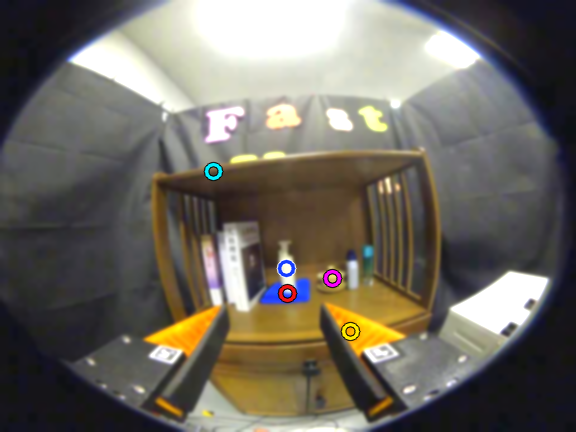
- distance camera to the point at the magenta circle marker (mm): 523
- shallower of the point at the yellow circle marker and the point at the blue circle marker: point at the yellow circle marker
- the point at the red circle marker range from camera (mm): 521
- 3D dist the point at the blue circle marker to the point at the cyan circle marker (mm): 372
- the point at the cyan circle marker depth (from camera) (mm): 328
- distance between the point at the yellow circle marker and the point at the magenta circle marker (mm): 454
